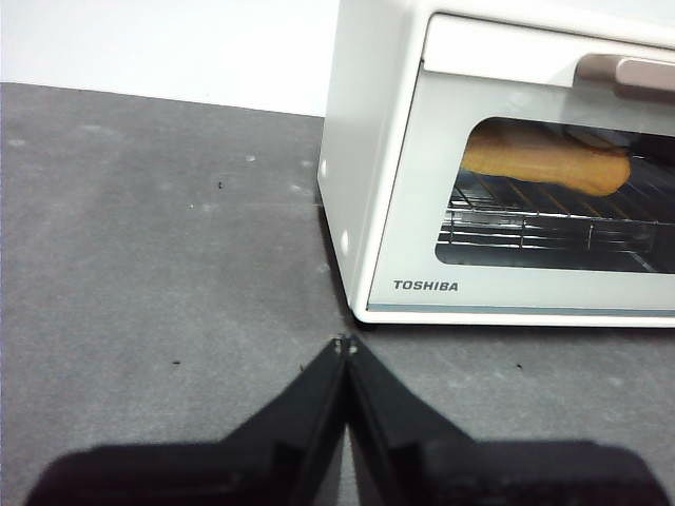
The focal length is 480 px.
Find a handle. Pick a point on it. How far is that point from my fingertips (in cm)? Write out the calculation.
Where the fingertips would meet: pixel (349, 368), depth ≈ 12.3 cm
Handle: pixel (634, 78), depth ≈ 20.3 cm
Ahead = object depth - fingertip depth = 20.3 - 12.3 = 8.0 cm
Right of the fingertips ≈ 12.1 cm
Down from the fingertips ≈ -10.4 cm
Distance = √(ahead² + right² + down²) = √(8.0² + 12.1² + (-10.4)²) = 17.8 cm
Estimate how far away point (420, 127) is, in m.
0.229
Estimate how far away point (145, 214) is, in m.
0.416
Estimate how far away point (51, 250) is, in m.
0.354
